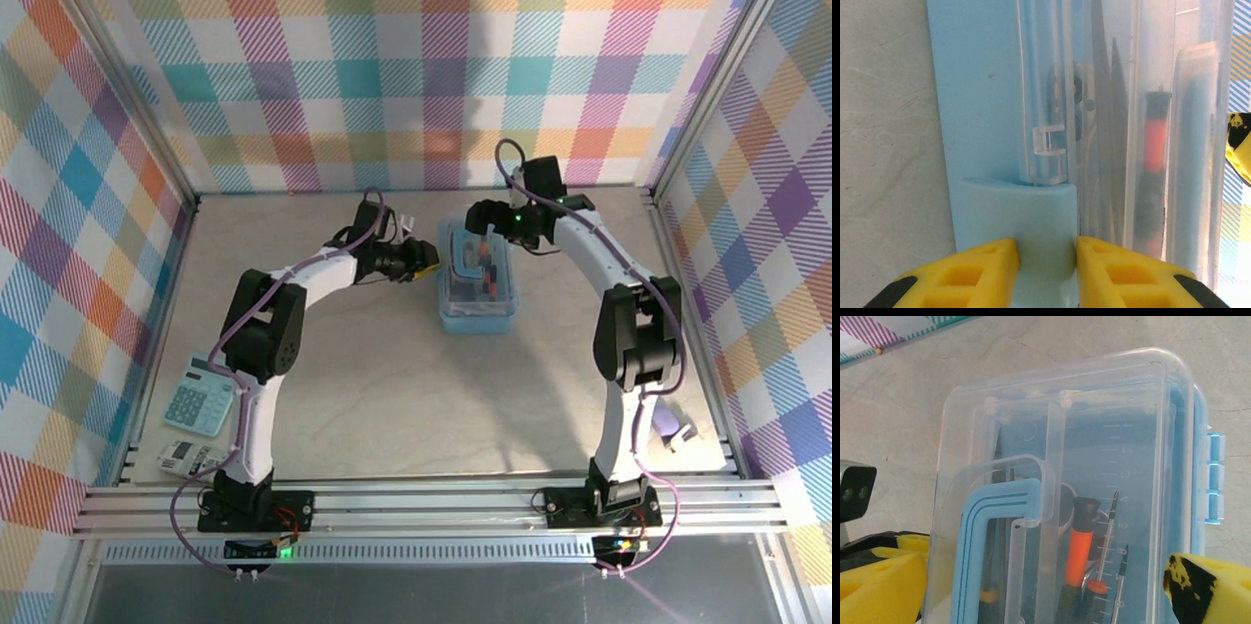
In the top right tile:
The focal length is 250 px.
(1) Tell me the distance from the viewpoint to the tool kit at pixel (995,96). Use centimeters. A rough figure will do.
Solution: I'd estimate 11 centimeters.
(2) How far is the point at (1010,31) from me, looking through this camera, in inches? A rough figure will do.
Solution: The depth is 4 inches.
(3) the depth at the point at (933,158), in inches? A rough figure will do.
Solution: The camera is 5 inches from the point at (933,158).
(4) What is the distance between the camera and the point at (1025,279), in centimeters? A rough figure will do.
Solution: About 9 centimeters from the camera.
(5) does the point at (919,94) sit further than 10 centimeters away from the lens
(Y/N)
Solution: Y
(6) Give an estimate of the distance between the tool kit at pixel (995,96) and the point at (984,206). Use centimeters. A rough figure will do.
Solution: Looks like 5 centimeters.
